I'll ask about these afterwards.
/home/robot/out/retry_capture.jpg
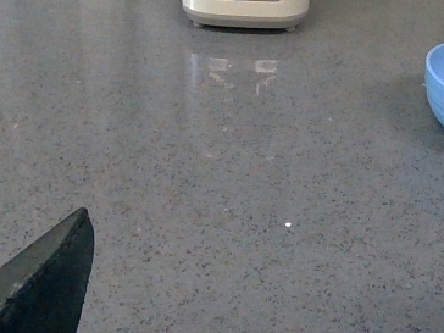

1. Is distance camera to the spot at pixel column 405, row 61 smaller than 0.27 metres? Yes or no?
No
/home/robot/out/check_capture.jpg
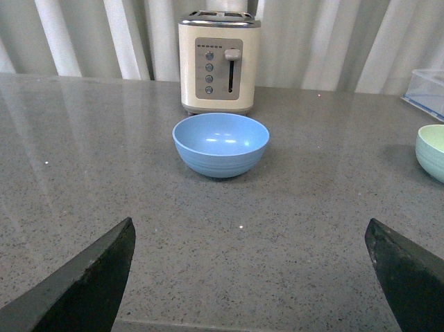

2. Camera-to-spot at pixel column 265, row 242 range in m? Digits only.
0.291
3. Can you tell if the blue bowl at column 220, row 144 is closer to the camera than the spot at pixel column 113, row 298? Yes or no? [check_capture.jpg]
No
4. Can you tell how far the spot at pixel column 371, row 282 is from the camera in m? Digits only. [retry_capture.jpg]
0.274
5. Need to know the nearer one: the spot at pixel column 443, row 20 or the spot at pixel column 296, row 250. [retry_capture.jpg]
spot at pixel column 296, row 250
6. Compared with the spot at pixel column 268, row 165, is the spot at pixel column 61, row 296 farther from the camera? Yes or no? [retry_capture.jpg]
No
